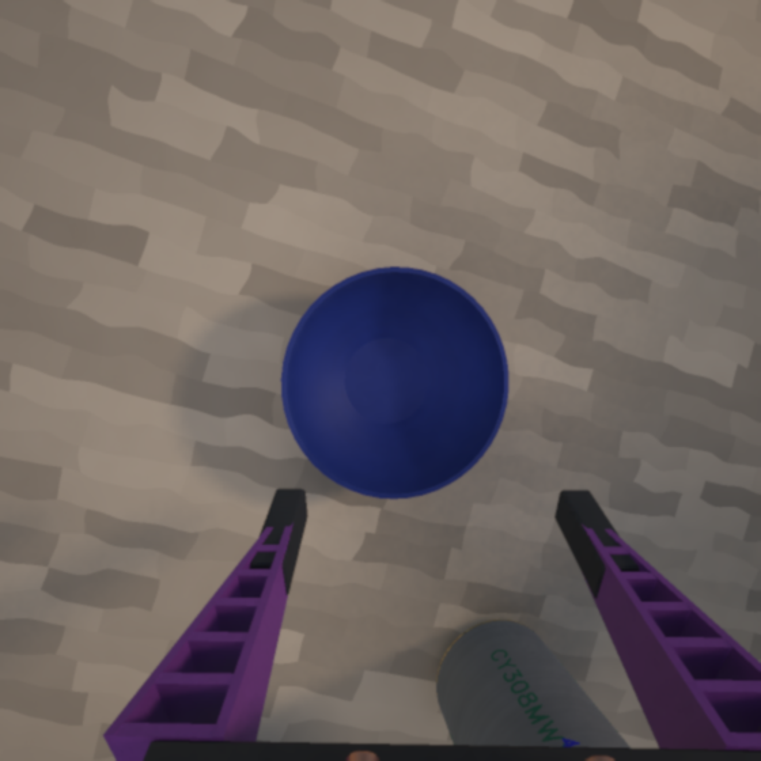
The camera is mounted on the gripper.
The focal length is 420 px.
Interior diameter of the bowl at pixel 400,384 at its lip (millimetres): 96 mm
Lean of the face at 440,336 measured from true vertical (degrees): 52°
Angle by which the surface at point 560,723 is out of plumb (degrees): 0°
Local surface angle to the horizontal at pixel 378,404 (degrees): 0°
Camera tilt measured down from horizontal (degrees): 80°
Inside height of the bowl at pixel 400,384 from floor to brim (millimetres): 31 mm
